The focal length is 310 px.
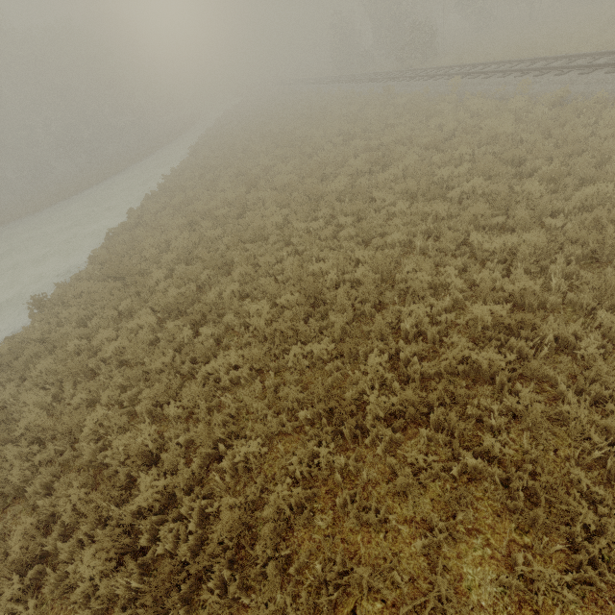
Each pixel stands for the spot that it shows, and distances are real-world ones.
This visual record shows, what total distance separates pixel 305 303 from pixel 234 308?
6.97 feet

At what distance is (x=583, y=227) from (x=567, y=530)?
593cm

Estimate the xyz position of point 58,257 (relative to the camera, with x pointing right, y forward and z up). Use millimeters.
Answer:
(-15091, 18609, 3053)

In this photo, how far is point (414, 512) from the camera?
13.3 ft

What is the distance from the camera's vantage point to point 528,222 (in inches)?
276

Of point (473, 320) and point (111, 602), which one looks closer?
point (111, 602)

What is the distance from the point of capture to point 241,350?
672 cm

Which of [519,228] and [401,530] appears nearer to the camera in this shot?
[401,530]

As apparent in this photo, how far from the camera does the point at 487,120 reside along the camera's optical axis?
11.7 m

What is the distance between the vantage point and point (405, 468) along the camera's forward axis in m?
3.86

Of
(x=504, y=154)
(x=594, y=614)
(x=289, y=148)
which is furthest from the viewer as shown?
(x=289, y=148)

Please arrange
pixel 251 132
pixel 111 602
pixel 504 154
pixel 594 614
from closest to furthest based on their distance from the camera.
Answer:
1. pixel 594 614
2. pixel 111 602
3. pixel 504 154
4. pixel 251 132

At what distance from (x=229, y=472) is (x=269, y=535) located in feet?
4.53

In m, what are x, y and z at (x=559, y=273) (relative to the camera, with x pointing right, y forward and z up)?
(4.85, 5.91, 0.66)

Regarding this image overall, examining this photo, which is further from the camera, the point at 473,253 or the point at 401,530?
the point at 473,253

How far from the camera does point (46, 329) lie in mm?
10055

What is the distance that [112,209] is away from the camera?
78.2 feet

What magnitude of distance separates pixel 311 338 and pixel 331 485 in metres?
2.85

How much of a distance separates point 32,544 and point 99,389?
3201mm
